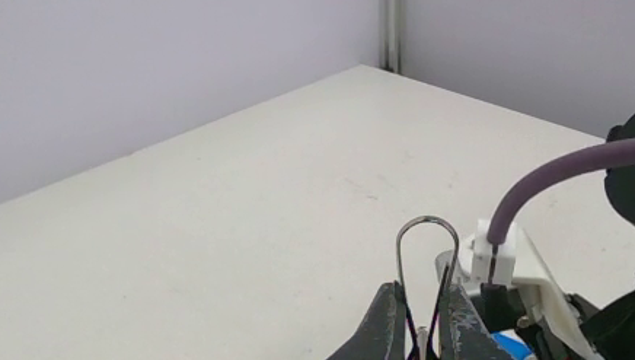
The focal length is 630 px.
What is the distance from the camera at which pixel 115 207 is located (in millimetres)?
691

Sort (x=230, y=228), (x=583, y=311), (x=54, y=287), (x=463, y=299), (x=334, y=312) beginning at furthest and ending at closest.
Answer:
1. (x=230, y=228)
2. (x=54, y=287)
3. (x=334, y=312)
4. (x=583, y=311)
5. (x=463, y=299)

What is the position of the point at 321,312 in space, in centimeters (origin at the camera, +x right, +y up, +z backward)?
(0.4, -10.9, -52.1)

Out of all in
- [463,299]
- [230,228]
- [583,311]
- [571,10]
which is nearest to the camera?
[463,299]

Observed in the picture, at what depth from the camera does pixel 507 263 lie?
25.3 cm

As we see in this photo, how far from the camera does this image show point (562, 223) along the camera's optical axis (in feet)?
1.948

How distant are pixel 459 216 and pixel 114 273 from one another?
0.323 meters

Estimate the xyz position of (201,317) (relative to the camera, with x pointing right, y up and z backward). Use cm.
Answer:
(-9.1, -11.1, -52.9)

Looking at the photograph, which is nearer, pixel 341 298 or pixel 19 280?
pixel 341 298

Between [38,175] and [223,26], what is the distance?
0.270 m

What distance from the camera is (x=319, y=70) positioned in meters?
0.949

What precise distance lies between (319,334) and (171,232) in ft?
0.698

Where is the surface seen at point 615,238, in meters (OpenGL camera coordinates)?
(0.284, -0.055, -0.563)

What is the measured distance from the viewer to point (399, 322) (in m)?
0.112

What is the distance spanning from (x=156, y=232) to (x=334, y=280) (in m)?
0.193

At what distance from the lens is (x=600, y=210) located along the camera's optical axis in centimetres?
60.7

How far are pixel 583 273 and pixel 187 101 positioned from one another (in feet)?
1.703

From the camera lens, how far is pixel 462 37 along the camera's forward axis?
0.907m

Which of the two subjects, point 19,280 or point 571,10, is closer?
point 19,280

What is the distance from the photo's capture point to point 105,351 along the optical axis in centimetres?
50.8

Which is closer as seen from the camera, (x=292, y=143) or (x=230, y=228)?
(x=230, y=228)

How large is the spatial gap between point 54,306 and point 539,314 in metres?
0.434

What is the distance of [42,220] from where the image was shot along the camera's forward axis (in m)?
0.681
